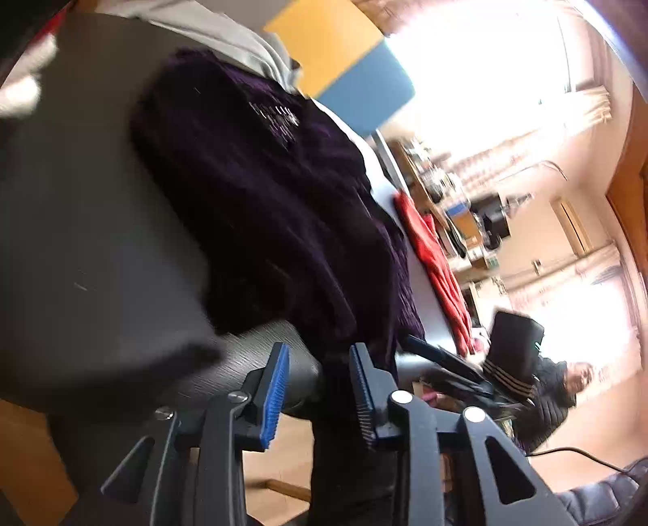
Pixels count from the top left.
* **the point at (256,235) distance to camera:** 15.5 centimeters.
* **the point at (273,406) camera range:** 7.8 centimeters.
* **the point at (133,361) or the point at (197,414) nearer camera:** The point at (197,414).
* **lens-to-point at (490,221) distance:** 219.8 centimeters.
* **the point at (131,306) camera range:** 10.3 centimeters.
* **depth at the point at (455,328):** 59.9 centimeters.
